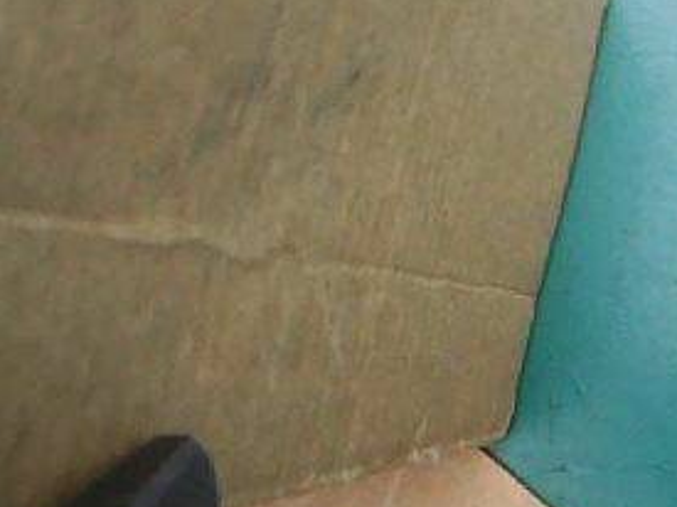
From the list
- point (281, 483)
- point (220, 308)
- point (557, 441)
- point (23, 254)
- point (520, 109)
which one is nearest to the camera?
point (23, 254)

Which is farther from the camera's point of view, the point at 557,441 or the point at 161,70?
the point at 557,441

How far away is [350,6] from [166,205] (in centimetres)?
3.7

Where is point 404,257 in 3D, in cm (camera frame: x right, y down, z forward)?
(1.0, 0.1, 17.8)

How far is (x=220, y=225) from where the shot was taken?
12.9 cm

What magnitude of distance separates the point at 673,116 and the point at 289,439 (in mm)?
130

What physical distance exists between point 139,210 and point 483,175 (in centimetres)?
9.7

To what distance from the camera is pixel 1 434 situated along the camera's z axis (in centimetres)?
10.8

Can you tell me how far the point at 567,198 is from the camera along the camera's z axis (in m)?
0.255

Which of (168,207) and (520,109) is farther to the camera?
(520,109)

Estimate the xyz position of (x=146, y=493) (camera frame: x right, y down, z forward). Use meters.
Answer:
(-0.016, 0.020, 0.108)

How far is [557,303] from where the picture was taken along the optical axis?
0.834ft

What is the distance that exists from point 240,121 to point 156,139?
0.014 metres

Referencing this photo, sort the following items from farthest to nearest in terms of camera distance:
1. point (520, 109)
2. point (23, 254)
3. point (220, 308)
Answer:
1. point (520, 109)
2. point (220, 308)
3. point (23, 254)

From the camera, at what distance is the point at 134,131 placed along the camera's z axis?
4.44 inches

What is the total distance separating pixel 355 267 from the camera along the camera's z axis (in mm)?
162

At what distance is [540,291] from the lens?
0.255 meters

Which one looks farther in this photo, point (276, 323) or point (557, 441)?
point (557, 441)

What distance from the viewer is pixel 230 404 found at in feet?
0.459

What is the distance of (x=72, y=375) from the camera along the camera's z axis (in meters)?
0.114

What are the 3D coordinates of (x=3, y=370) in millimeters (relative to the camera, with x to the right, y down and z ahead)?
(-27, 10, 106)

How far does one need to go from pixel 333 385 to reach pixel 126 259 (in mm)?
55
